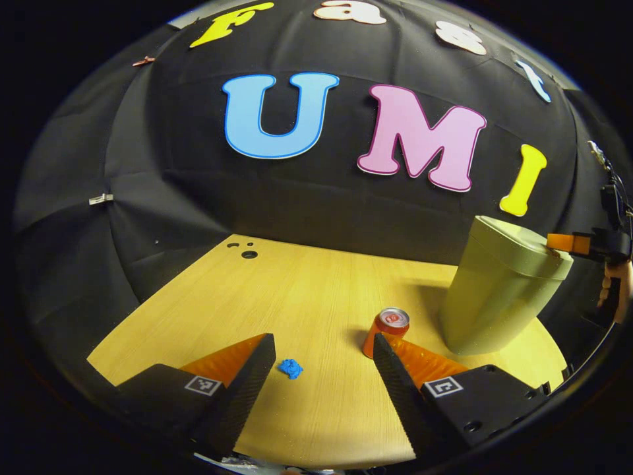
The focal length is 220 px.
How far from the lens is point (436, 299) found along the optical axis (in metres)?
0.50

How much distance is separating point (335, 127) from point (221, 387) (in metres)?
0.60

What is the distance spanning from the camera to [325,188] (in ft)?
2.00

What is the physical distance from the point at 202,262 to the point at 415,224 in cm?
68.6

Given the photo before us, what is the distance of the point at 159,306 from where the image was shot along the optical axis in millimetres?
363

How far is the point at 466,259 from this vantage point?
360 millimetres

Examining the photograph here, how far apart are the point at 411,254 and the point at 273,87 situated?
754 millimetres

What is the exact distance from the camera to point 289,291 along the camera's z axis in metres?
0.51

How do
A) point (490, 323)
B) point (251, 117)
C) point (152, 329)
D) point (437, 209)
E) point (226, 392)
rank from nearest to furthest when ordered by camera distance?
point (226, 392)
point (490, 323)
point (152, 329)
point (251, 117)
point (437, 209)

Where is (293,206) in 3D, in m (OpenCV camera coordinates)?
(-0.073, -0.114, 0.663)

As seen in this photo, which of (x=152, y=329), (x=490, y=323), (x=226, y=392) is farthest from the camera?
(x=152, y=329)

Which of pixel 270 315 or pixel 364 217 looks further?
pixel 364 217

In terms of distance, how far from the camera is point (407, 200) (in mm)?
585

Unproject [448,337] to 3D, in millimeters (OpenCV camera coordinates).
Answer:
(282, 240, 338)

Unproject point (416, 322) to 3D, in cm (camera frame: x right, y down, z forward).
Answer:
(23.3, 22.3, 41.6)

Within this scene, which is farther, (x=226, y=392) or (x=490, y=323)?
(x=490, y=323)

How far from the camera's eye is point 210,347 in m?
0.30

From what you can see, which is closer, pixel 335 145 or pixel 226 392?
pixel 226 392

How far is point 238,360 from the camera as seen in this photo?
9.9 centimetres

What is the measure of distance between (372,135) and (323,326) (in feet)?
1.79

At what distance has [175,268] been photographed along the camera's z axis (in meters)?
0.72

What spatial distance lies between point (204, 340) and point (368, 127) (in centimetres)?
67.5

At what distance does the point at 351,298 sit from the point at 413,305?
0.542 feet
